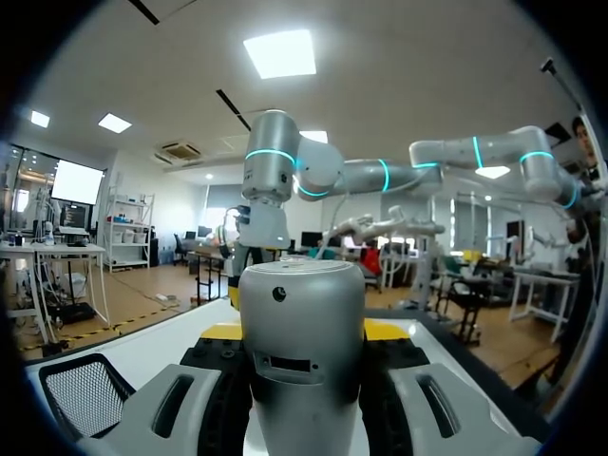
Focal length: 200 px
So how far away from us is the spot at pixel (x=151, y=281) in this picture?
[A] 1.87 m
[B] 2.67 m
[B] 2.67 m
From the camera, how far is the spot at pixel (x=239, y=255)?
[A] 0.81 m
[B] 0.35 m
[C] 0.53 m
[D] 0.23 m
[B] 0.35 m
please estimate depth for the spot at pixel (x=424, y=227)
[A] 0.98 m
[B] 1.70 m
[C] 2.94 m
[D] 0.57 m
[B] 1.70 m
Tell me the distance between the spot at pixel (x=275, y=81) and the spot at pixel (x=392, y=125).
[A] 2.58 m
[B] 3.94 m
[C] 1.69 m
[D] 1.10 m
[C] 1.69 m
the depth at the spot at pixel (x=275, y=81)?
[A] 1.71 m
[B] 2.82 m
[A] 1.71 m
